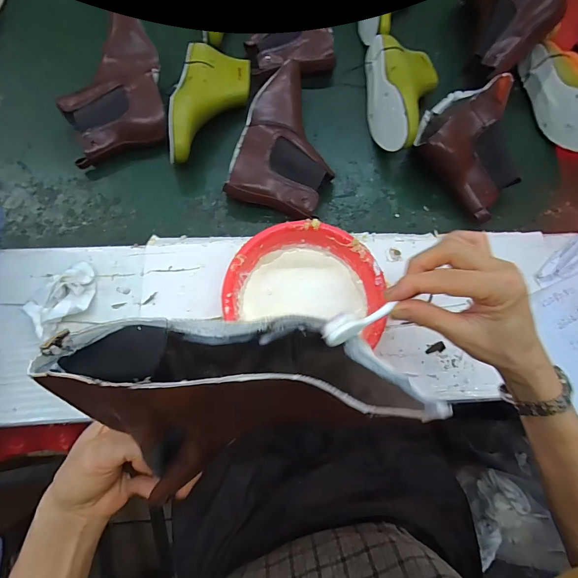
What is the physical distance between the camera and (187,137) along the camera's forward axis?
21.11 inches

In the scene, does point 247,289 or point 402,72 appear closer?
point 247,289

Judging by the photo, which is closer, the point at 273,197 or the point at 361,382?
the point at 361,382

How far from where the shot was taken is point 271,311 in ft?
1.436

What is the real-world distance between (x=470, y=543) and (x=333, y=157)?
584 mm

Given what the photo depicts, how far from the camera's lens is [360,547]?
283 millimetres

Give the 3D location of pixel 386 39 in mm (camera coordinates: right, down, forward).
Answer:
(178, -454, 621)

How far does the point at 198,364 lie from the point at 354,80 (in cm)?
66.2

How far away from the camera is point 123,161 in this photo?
0.584m

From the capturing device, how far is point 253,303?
437 mm

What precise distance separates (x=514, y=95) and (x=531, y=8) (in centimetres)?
14.2

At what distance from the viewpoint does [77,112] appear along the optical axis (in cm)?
55.3

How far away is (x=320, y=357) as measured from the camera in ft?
0.916

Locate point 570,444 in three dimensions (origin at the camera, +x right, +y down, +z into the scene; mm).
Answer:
(230, 127, 278)

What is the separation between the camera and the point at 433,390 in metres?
0.446

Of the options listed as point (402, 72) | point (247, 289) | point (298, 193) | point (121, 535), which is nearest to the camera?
point (247, 289)

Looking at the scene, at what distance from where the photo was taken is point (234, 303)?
1.347ft

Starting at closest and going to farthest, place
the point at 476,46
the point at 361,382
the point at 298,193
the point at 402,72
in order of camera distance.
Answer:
the point at 361,382 < the point at 298,193 < the point at 402,72 < the point at 476,46

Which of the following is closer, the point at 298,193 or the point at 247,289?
the point at 247,289

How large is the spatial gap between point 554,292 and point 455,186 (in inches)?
8.43

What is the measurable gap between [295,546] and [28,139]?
2.403 feet

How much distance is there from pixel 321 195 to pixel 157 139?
29.6cm

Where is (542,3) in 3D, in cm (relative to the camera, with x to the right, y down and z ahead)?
(43.0, -48.4, 57.8)
